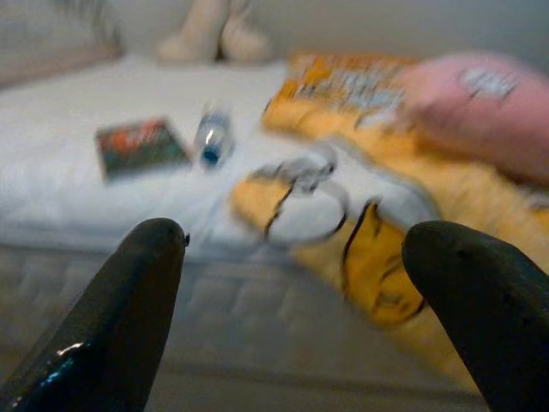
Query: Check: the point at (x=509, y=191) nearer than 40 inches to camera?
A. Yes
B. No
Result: A
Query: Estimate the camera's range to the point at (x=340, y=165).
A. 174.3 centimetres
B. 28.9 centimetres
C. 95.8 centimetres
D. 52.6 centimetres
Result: D
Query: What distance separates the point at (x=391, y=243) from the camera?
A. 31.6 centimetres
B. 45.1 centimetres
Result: B
